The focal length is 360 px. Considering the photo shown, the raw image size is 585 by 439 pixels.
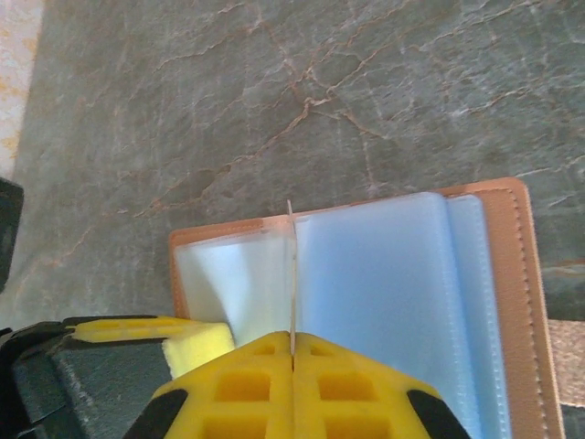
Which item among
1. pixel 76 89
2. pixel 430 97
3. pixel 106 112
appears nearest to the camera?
pixel 430 97

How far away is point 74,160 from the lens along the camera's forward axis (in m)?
0.322

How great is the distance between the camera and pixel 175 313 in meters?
0.198

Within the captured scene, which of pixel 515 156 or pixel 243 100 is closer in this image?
pixel 515 156

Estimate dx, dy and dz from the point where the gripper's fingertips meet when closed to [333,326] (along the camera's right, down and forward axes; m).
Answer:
(0.014, 0.006, 0.041)

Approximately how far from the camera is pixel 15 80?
1.621 ft

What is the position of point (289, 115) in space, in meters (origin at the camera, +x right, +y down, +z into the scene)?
(-0.003, -0.048, 0.169)

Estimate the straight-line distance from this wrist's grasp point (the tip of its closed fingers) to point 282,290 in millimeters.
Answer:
60

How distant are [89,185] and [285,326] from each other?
0.234 meters

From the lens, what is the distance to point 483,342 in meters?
0.105

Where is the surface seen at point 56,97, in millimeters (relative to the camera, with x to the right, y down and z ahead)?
(-256, -127, 377)

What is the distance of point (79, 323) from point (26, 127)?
387mm

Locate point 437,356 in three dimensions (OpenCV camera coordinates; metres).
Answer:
(0.044, 0.043, 0.109)

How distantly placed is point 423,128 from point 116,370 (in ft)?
0.455

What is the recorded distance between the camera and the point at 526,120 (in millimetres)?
109

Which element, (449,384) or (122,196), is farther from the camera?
(122,196)

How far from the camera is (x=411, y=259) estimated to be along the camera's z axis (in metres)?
0.118

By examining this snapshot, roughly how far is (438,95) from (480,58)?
0.67 inches

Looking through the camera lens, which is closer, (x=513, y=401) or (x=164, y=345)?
(x=513, y=401)

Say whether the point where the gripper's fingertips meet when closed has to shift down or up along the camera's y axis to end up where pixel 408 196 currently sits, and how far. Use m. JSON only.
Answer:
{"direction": "up", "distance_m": 0.042}

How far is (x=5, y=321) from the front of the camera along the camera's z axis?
0.379 metres

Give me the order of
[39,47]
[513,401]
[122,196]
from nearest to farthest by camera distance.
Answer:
[513,401]
[122,196]
[39,47]

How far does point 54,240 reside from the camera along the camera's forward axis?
1.069 ft

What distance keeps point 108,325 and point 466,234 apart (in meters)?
0.148

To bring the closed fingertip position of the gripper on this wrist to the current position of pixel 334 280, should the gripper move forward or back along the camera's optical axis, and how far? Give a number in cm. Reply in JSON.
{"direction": "forward", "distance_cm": 4.4}

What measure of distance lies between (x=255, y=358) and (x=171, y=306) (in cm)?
14.6

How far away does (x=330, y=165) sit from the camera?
151 millimetres
